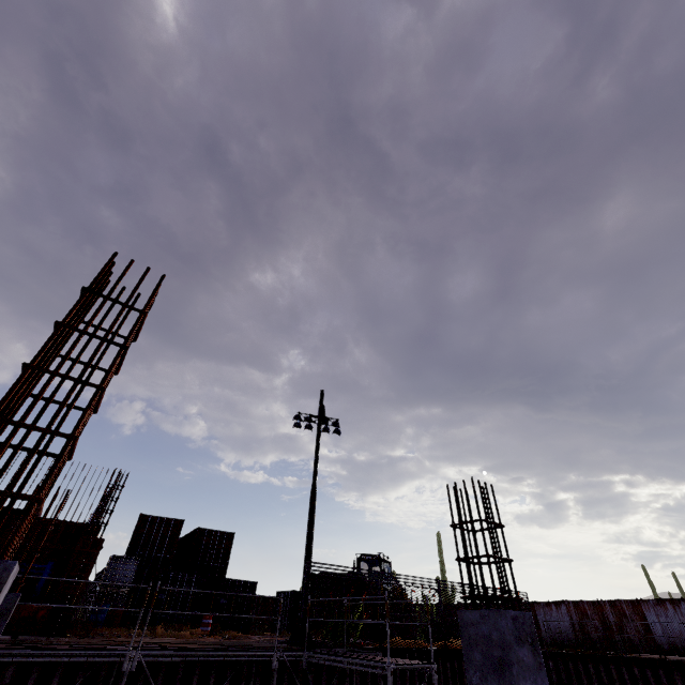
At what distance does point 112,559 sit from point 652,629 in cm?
2709

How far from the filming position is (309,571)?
48.1ft

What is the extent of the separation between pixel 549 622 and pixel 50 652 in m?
25.7

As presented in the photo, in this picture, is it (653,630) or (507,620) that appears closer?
(507,620)

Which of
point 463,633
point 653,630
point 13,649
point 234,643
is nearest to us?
point 463,633

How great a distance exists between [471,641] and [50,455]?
4683mm

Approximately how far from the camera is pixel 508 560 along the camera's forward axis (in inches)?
171

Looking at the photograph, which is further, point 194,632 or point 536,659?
point 194,632

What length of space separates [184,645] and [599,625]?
22.4 meters

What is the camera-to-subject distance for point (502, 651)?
143 inches

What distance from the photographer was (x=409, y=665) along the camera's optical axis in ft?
27.0

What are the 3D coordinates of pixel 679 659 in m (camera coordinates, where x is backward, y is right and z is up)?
(-15.79, 15.52, -14.63)

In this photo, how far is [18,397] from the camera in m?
2.53

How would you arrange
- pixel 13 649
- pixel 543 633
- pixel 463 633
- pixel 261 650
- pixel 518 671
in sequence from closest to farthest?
pixel 518 671, pixel 463 633, pixel 13 649, pixel 261 650, pixel 543 633

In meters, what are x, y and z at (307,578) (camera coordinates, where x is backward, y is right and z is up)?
(-14.45, -1.47, -9.96)

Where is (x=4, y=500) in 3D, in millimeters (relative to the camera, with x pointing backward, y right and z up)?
(-2027, -1999, -934)

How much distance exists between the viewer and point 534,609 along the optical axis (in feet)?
72.2

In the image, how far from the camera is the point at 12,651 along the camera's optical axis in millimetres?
7340

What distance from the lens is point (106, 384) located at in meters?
2.93

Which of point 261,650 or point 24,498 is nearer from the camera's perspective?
point 24,498

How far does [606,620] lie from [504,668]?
23677 millimetres

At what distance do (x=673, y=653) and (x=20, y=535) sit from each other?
2719cm

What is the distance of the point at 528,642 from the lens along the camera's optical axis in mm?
3803
